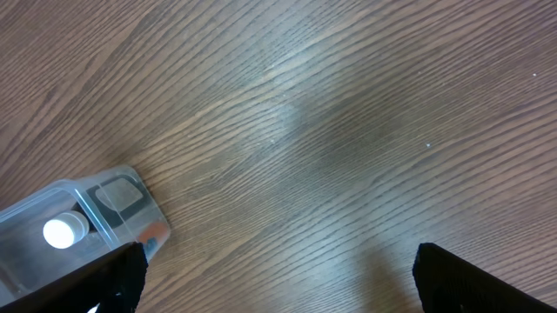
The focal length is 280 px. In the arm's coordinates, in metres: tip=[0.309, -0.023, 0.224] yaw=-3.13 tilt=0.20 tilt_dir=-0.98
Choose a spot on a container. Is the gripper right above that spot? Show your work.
Container: pixel (91, 213)
Going straight down, the gripper lands at: (300, 133)
Error right in the image ≈ -0.190 m
Error up in the image ≈ -0.063 m
Image right, in the arm's axes = (cos(yaw), sin(yaw)) = (cos(-3.13), sin(-3.13)) = (-1.000, -0.012)
Image up, in the arm's axes = (-sin(yaw), cos(yaw)) = (0.012, -1.000)
Move = error right × image right + error up × image up = -0.190 × (-1.000, -0.012) + (-0.063) × (0.012, -1.000) = (0.189, 0.065) m
Goal = tip + move = (0.309, -0.023) + (0.189, 0.065) = (0.498, 0.042) m
Distance to move = √(0.189² + 0.065²) = 0.200 m
Lined up (within 0.02 m)? 0.200 ≥ 0.02, so no
